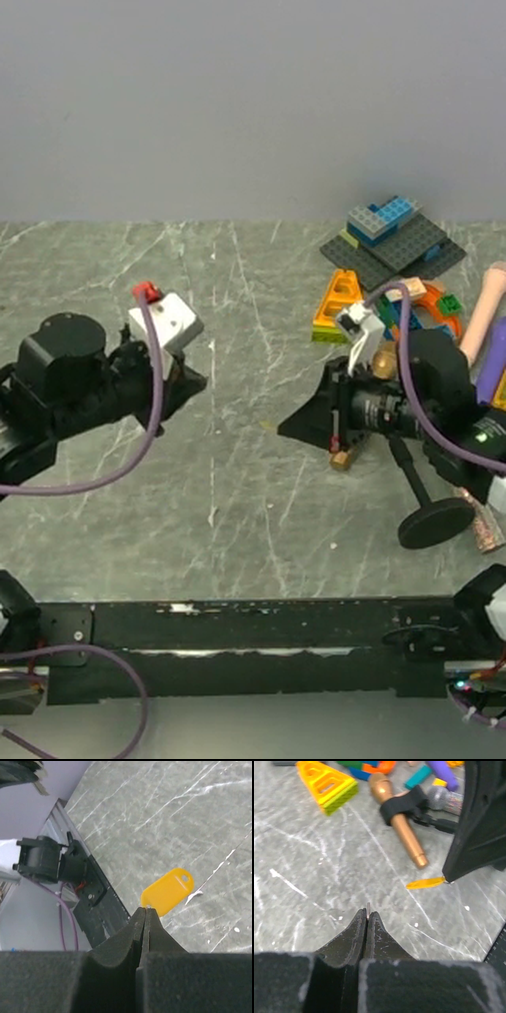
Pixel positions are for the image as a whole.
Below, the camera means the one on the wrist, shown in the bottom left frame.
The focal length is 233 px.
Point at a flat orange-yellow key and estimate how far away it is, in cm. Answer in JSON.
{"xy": [168, 890], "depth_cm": 16.0}
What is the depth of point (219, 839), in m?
0.36
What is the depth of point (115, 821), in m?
0.53
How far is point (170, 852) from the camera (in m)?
0.42
